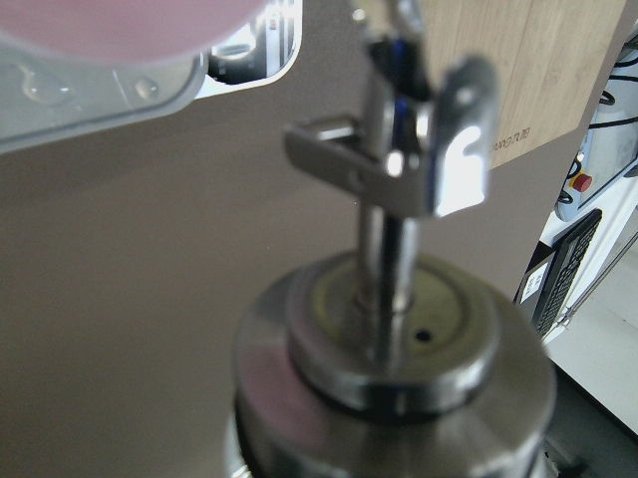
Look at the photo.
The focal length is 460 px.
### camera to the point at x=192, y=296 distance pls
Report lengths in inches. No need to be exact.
It's roughly 12 in from the lens.

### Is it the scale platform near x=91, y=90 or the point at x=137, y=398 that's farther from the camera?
The point at x=137, y=398 is deeper.

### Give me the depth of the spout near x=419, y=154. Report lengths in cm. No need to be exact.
It's about 9 cm away.

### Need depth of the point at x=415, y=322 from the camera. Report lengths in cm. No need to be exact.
It's roughly 11 cm from the lens.

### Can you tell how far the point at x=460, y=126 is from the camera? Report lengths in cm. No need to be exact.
8 cm, roughly.

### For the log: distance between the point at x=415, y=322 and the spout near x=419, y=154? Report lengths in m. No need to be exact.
Somewhere around 0.04 m.

